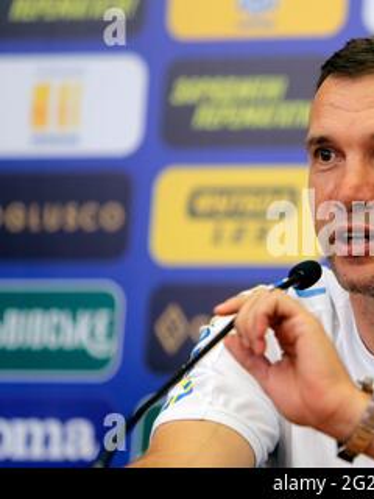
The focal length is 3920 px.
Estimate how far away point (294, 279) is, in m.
3.163
